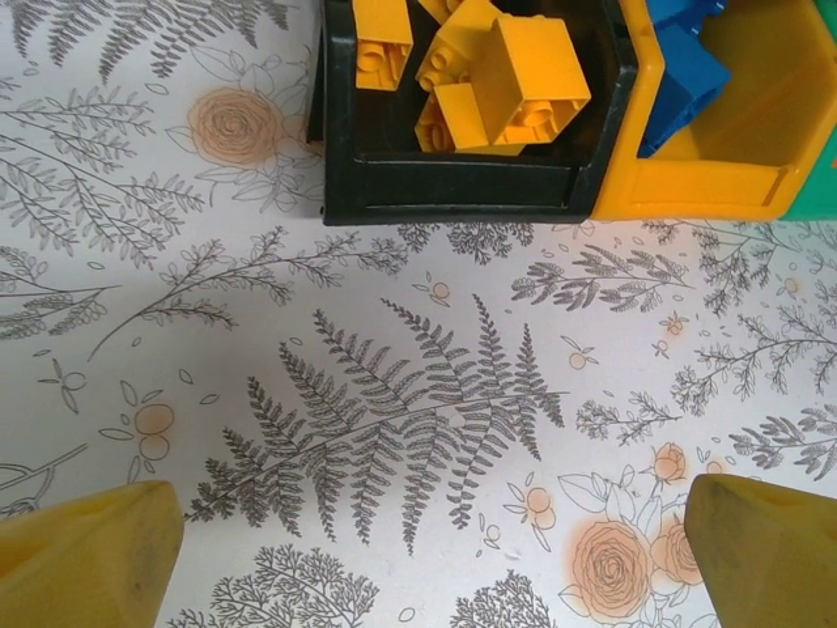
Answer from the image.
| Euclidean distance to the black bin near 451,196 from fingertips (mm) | 139 |
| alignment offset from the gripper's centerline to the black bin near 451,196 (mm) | 9 right and 25 up |
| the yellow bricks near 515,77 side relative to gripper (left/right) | right |
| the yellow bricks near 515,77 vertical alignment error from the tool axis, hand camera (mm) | 69 up |
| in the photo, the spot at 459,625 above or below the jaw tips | below |
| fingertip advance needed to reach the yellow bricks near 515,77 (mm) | 145 |
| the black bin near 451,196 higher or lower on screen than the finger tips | higher |
